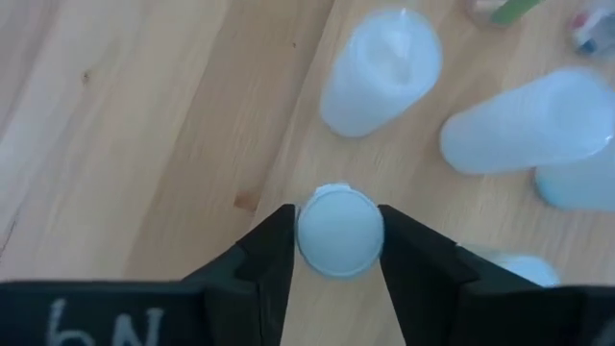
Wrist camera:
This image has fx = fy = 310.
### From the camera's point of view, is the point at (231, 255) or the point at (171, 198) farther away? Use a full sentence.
Of the point at (171, 198) and the point at (231, 255), the more distant from the viewpoint is the point at (171, 198).

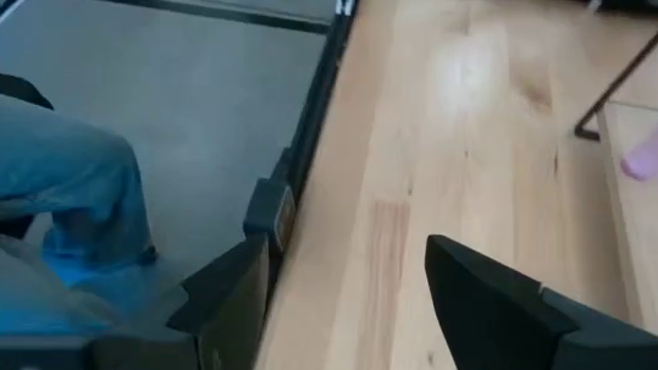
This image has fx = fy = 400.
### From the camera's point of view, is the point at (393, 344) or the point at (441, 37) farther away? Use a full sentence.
Of the point at (441, 37) and the point at (393, 344), the more distant from the viewpoint is the point at (441, 37).

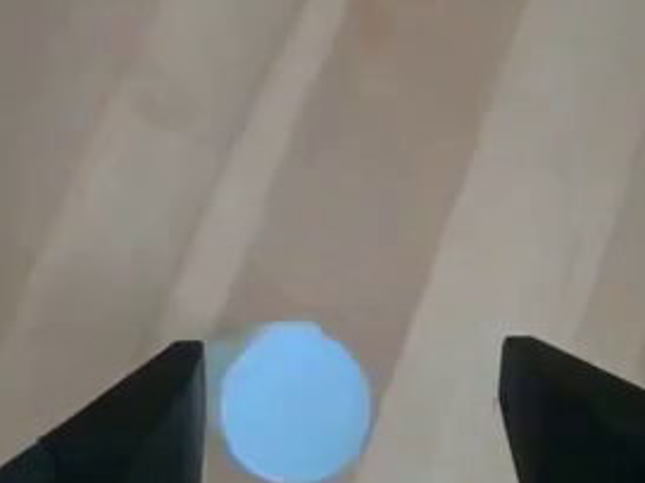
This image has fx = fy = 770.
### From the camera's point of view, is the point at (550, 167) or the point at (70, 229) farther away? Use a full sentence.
Of the point at (70, 229) and the point at (550, 167), the more distant from the viewpoint is the point at (550, 167).

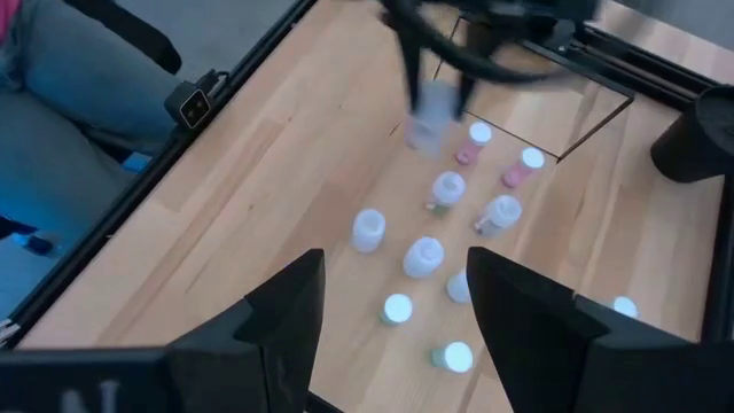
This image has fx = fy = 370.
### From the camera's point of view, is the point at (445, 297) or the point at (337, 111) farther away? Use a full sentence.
Of the point at (337, 111) and the point at (445, 297), the more distant from the viewpoint is the point at (337, 111).

